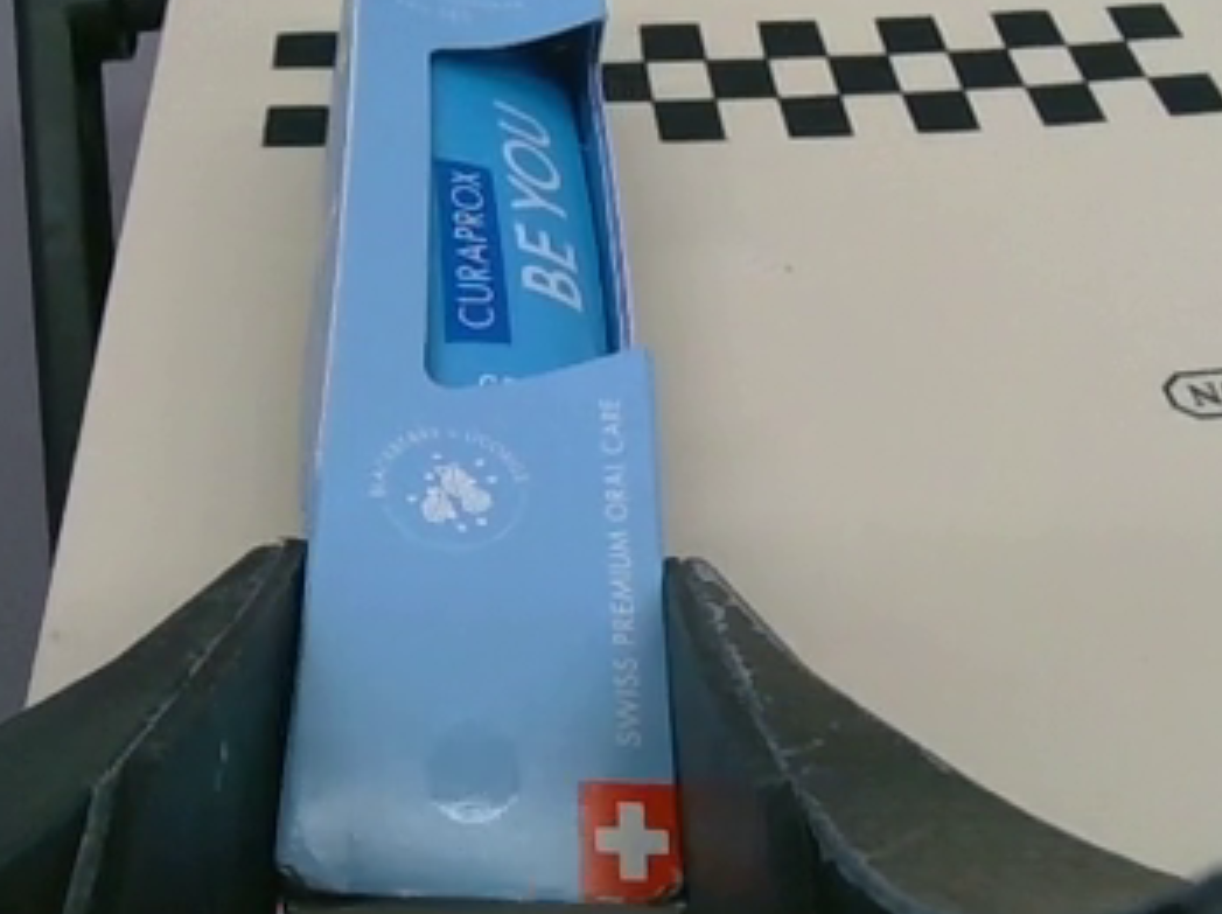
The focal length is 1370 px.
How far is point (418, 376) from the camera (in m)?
0.156
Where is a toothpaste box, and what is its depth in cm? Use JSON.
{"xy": [477, 817], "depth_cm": 12.5}
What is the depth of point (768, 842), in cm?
7.8
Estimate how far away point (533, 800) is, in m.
0.127
